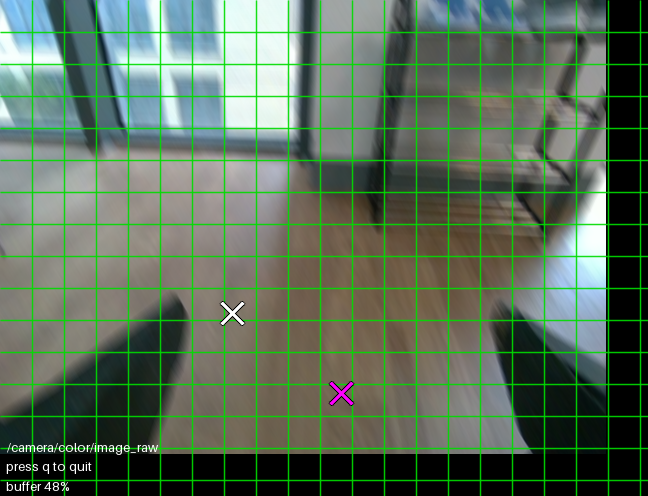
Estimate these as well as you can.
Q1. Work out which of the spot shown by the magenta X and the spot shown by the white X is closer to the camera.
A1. The spot shown by the magenta X.

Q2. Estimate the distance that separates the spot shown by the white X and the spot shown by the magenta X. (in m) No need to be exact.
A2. 0.28 meters.

